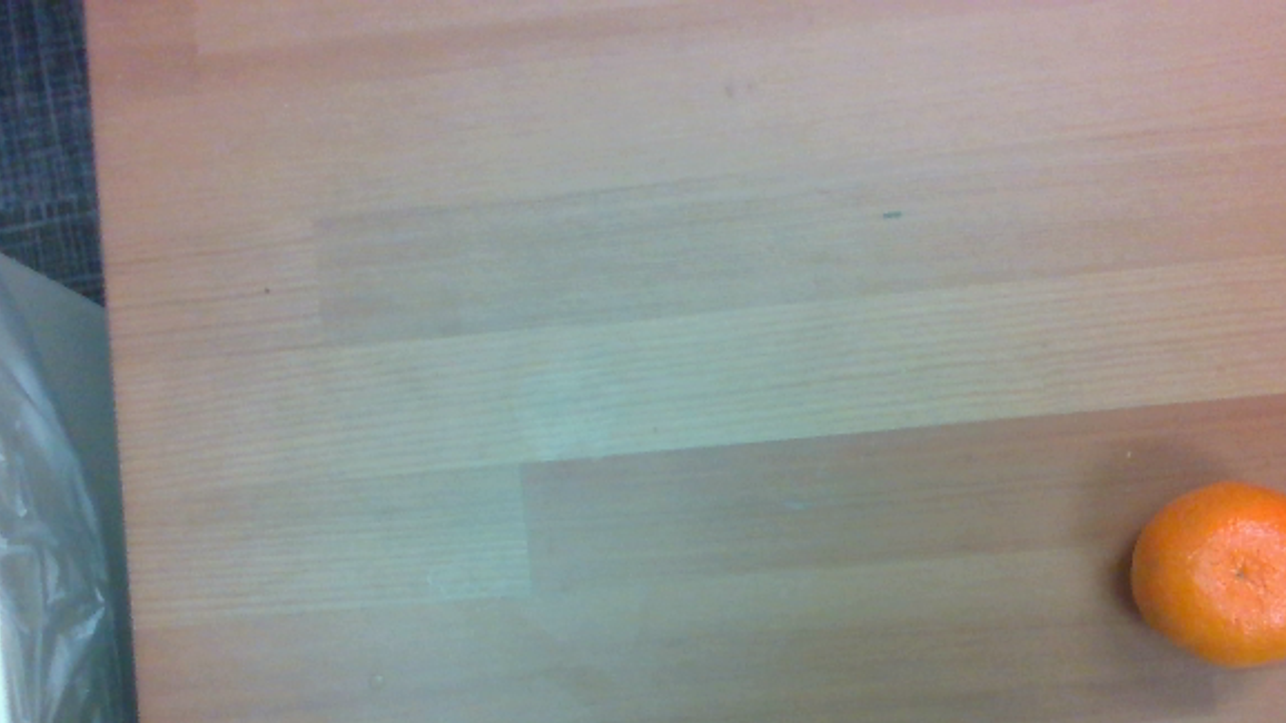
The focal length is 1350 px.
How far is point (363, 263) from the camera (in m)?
0.400
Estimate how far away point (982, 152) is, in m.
0.396
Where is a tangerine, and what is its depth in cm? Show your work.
Location: (1233, 561)
Opposite edges: (1185, 646), (1285, 496)
Apparent span = sqrt((1285 - 1185)^2 + (646 - 496)^2) = 180 px
True span: about 4.7 cm
Depth = focal length * true span / apparent span = 1350 * 4.7 / 180 = 35.2 cm
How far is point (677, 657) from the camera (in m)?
0.392
